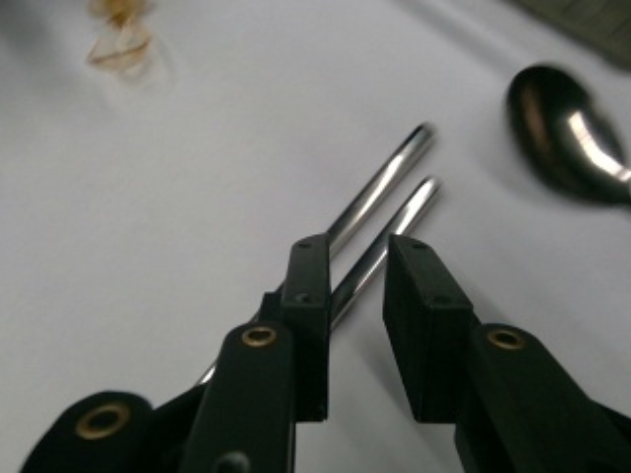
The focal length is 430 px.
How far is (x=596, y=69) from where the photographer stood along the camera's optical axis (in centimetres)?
15.3

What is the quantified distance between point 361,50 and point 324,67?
0.057ft

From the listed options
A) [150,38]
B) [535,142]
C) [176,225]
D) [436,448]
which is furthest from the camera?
[150,38]

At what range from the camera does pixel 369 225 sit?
0.466 feet

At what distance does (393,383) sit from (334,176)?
0.236 feet

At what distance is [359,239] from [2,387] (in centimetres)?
12.7

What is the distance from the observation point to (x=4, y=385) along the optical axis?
0.139 m

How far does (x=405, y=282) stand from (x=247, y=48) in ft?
0.479

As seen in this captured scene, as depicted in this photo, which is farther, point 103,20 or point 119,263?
point 103,20

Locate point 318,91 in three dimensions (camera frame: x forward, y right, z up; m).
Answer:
(0.170, 0.001, 0.058)

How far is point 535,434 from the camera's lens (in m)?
0.049

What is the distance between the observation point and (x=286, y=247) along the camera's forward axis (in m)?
0.144

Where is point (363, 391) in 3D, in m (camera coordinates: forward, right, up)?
(0.120, 0.014, -0.044)

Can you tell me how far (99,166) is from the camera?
6.81 inches

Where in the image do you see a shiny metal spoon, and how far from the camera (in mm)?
(576, 138), 131 mm

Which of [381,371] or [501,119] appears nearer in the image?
[381,371]

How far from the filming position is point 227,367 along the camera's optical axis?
0.200 ft

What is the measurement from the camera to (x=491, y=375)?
60mm
